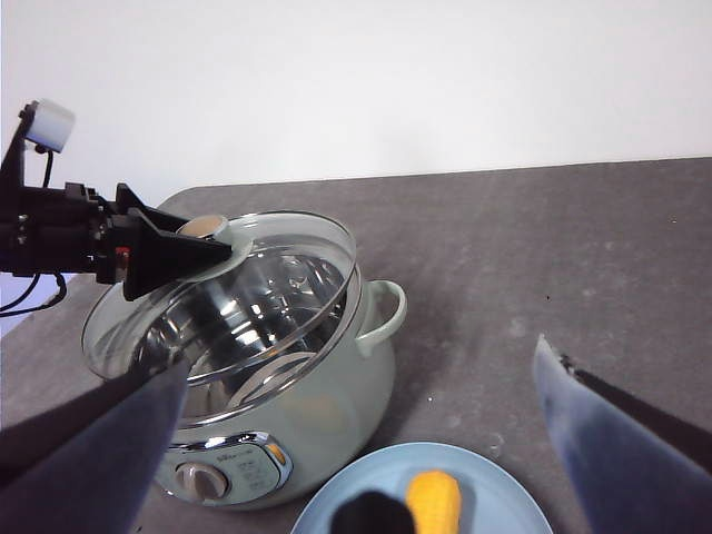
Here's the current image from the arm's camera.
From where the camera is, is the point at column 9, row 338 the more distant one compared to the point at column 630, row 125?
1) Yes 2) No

1

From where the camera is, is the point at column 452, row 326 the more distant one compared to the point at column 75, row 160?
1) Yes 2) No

2

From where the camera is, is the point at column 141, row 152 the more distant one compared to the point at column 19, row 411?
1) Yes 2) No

1

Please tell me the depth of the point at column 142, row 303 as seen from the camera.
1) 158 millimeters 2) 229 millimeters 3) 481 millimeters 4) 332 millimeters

3

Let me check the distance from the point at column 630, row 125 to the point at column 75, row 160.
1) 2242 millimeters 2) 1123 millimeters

2

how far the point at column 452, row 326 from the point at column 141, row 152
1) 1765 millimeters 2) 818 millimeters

2

